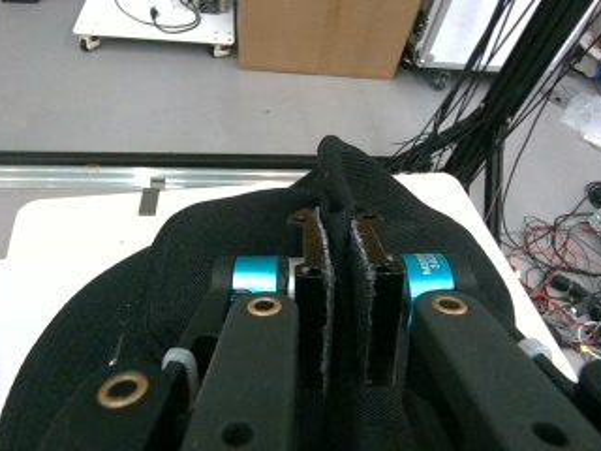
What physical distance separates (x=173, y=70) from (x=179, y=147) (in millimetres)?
484

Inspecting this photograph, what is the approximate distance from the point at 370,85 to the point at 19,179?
57.39 inches

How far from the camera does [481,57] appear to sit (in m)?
1.063

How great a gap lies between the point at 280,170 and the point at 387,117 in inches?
24.29

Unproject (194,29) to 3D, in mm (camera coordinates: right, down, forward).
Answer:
(-477, -882, 1812)

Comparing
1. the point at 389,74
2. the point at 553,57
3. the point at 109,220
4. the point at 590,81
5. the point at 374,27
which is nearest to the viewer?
the point at 109,220

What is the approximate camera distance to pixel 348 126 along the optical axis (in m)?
1.684

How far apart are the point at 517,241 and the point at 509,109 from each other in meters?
0.487

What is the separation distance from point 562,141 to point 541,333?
180.5 cm

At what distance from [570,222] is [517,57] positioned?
0.745 meters

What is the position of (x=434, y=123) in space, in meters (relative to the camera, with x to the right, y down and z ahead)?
(0.384, -0.294, 1.180)

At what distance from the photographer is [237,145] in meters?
1.510

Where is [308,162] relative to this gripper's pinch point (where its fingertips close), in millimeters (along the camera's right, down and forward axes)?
(24, -232, 1354)

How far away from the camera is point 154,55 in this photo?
1.768 m

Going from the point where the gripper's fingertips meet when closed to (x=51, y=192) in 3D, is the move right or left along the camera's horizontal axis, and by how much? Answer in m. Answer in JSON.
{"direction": "left", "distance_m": 0.780}

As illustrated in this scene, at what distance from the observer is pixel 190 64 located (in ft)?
5.810

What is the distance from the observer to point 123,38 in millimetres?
1803

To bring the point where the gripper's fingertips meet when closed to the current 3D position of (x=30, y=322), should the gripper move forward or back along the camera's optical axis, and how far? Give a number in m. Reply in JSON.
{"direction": "forward", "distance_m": 0.268}

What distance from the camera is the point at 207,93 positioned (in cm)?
166.9

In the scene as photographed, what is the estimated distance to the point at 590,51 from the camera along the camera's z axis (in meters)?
2.326

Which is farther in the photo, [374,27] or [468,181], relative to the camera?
[374,27]

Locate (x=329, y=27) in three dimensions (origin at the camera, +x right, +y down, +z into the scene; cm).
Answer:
(12.3, -84.3, 173.3)

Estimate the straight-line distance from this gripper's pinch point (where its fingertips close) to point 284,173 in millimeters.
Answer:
1326

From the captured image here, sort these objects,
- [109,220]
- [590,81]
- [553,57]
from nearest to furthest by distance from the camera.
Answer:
[109,220], [553,57], [590,81]

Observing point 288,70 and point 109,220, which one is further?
point 288,70

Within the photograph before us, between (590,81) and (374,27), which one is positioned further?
(590,81)

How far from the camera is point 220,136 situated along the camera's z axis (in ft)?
4.998
